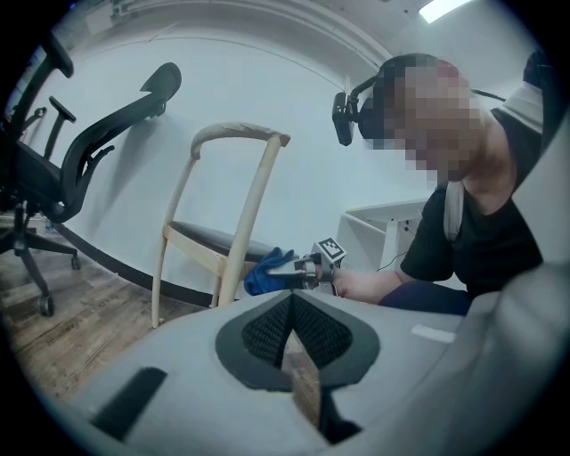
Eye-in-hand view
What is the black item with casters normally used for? Sitting at a desk
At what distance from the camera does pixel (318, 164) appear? Seen from the camera, pixel (318, 164) lies at a depth of 87 cm.
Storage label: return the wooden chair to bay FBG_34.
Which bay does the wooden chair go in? Bay FBG_34
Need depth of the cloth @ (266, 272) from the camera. The camera is separated from the cloth @ (266, 272) by 26 cm.
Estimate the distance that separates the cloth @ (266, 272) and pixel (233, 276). Pixel (233, 276) lies at a distance from the cloth @ (266, 272) of about 7 cm.
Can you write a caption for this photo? A person wearing a head-mounted device uses a gripper to hold a blue cloth against a chair.
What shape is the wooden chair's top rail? The top rail is curved like a shallow arc.
